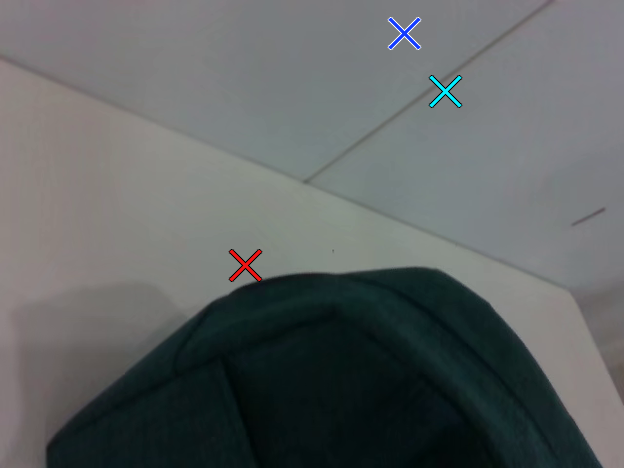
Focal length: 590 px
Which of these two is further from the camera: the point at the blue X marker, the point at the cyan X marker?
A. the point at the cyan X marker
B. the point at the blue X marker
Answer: A
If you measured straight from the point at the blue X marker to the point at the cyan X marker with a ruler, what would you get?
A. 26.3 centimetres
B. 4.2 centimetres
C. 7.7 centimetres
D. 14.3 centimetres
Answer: C
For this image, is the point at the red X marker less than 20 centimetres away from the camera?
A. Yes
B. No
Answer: B
